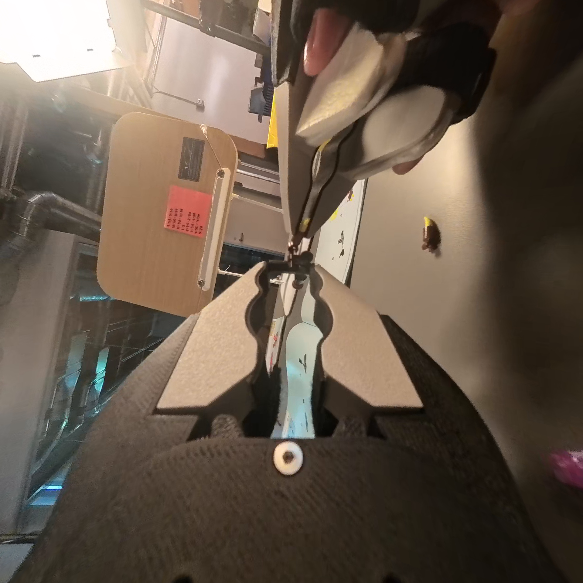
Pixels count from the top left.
Using depth, how far is the spot at <574, 479> from the spot at <434, 324>, in cm? Format: JSON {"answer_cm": 6.9}
Using depth, how far is the spot at <213, 505> from the spot at <232, 87>, in cm? Format: JSON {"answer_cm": 577.9}
Using depth, how far is the spot at <70, 252> from the spot at <57, 485>, in cm? Format: JSON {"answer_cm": 327.6}
what depth is the spot at <202, 318> at
Give it in cm. Format: JSON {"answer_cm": 9.3}
Nearer to camera: the spot at <57, 485>, or the spot at <434, 324>? Format: JSON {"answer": "spot at <434, 324>"}
checking depth order, the spot at <232, 87> or the spot at <574, 479> nearer the camera? Format: JSON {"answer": "spot at <574, 479>"}
farther from camera: the spot at <70, 252> than the spot at <213, 505>? Format: JSON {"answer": true}
